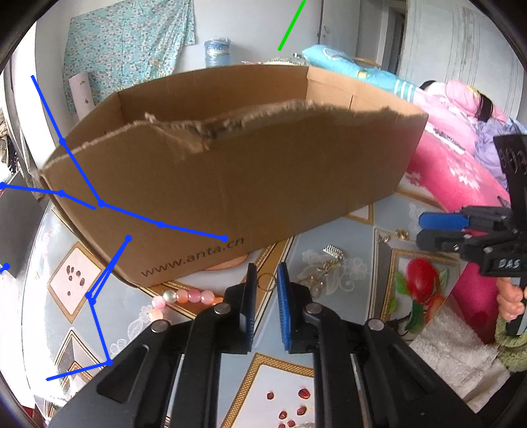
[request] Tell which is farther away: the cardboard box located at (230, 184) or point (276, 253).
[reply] point (276, 253)
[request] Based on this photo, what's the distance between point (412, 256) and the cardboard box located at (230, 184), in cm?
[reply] 19
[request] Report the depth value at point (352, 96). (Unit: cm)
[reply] 22
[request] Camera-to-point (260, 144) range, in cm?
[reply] 9
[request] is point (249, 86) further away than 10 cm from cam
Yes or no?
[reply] Yes.
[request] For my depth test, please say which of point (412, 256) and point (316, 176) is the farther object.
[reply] point (412, 256)
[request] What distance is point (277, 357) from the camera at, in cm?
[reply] 11
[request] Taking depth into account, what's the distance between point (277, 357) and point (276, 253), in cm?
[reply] 8
